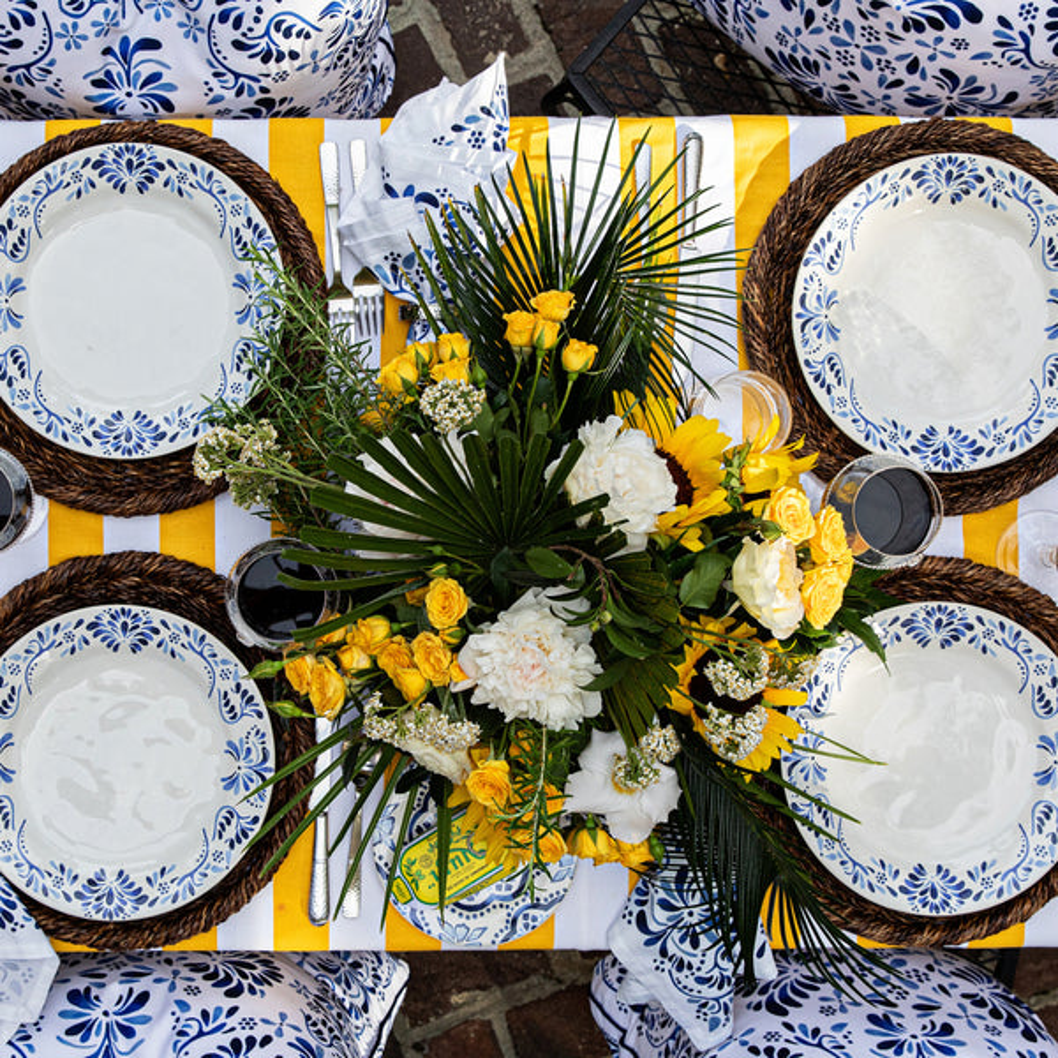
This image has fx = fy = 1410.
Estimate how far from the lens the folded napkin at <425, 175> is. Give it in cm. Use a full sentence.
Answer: From where the picture was taken, the folded napkin at <425, 175> is about 118.6 cm away.
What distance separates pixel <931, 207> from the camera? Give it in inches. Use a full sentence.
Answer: Pixel <931, 207> is at a depth of 48.9 in.
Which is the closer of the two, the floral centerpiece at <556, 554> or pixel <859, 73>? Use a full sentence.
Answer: Weighing the floral centerpiece at <556, 554> against pixel <859, 73> for camera distance, the nearer is the floral centerpiece at <556, 554>.
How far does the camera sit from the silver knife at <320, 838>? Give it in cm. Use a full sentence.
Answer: The silver knife at <320, 838> has a depth from the camera of 121.6 cm.
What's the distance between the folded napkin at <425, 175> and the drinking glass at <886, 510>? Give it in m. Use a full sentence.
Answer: Measured in 3D, the distance from the folded napkin at <425, 175> to the drinking glass at <886, 510> is 0.474 m.
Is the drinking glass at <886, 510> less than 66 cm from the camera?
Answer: Nope.
